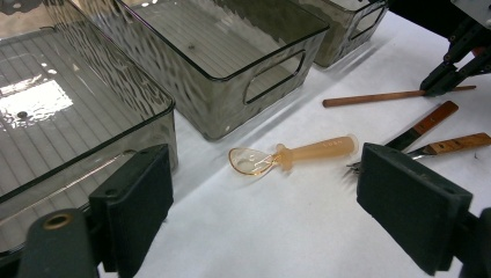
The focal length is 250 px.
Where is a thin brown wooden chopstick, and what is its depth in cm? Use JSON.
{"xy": [339, 101], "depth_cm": 29.7}
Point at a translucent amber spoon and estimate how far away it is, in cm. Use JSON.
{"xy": [251, 161], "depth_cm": 23.1}
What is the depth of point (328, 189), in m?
0.226
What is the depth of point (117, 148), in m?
0.141
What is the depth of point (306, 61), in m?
0.265
